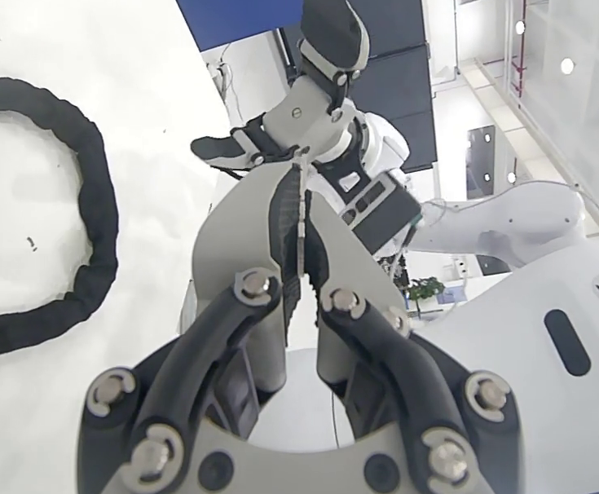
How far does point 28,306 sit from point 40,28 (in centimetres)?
25.0

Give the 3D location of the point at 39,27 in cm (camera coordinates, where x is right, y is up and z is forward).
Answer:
(-24.2, 20.1, 33.0)

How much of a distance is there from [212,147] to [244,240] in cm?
18.3

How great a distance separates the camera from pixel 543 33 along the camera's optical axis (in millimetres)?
5271

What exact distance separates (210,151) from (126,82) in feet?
0.877

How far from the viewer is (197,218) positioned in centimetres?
57.4

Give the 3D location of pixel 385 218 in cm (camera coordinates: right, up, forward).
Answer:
(6.2, 2.0, 28.4)

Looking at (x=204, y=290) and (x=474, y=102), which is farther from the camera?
(x=474, y=102)

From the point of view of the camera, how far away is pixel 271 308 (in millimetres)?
91

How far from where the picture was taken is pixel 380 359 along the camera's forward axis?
0.080 meters

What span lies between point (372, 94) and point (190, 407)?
423.6cm

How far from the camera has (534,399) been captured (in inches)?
15.23

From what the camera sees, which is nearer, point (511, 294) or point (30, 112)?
point (30, 112)

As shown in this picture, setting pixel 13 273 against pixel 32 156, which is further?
pixel 32 156

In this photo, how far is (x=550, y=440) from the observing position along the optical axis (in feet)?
1.213

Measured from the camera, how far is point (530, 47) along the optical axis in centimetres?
569.0

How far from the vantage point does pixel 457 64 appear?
247.09 inches

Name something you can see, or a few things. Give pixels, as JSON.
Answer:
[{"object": "black chain lock", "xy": [90, 184]}]
